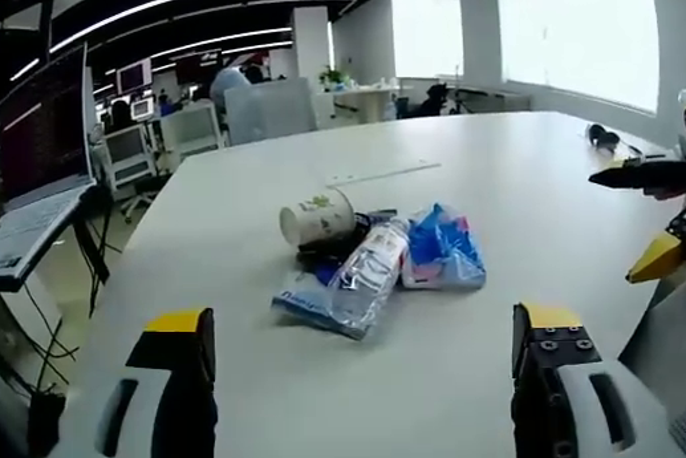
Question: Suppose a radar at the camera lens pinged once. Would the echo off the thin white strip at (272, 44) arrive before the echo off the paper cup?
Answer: no

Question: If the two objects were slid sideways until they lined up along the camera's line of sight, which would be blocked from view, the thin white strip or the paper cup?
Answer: the thin white strip

